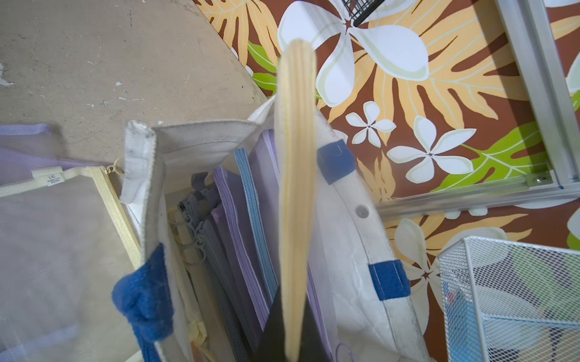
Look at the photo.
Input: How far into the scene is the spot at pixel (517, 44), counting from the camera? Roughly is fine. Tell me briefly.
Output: Maybe 24 centimetres.
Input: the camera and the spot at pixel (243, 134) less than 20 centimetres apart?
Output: Yes.
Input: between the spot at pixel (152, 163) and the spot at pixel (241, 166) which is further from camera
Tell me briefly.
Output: The spot at pixel (241, 166), by depth.
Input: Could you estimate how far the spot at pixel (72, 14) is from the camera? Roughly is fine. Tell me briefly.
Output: 28 centimetres from the camera.
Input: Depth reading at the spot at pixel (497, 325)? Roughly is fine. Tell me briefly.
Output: Approximately 27 centimetres.
